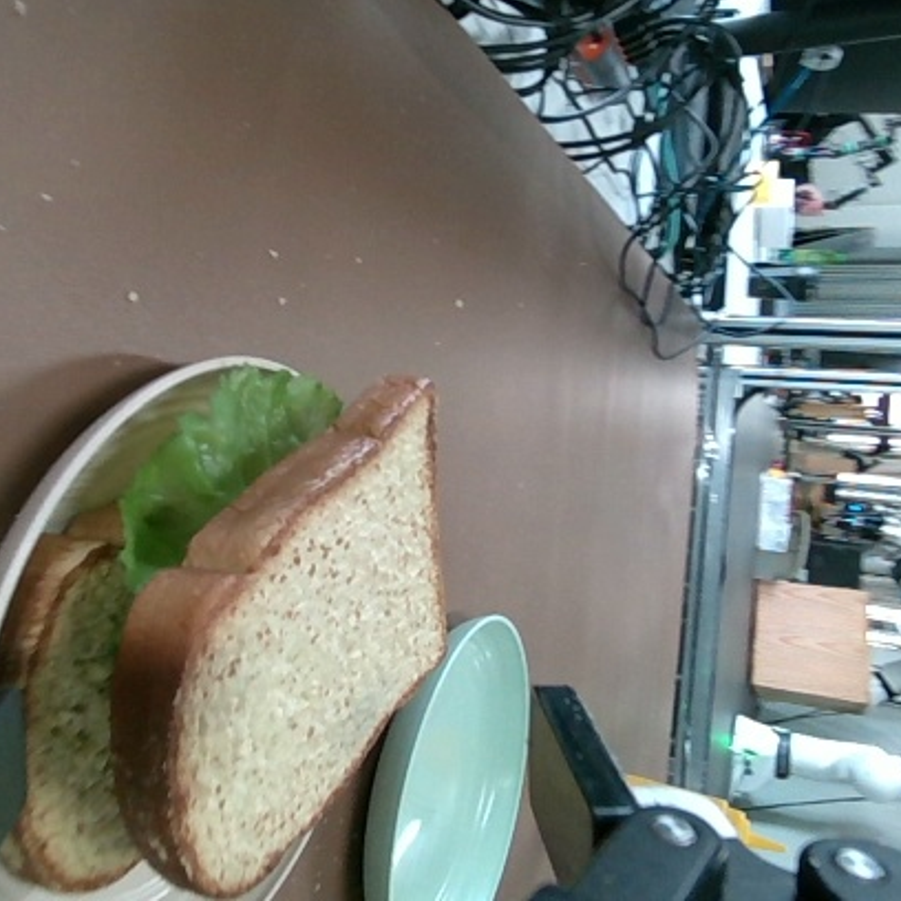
Query: What horizontal direction, left or right, takes the beige plate at (109, 453) to the slice in this picture?
Result: right
Query: If you use the beige plate at (109, 453) as a reference, is the lettuce on the left or the right in the photo?
Result: right
Query: Is the slice narrow enough relative to a 30 cm gripper opening? Yes or no?
Result: Yes
Query: vertically in the picture, does the sandwich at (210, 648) go down or up to reach the beige plate at (109, 453)?
Result: up
Query: Does the sandwich need to move down or up in the image so that it reaches the lettuce?
Result: up
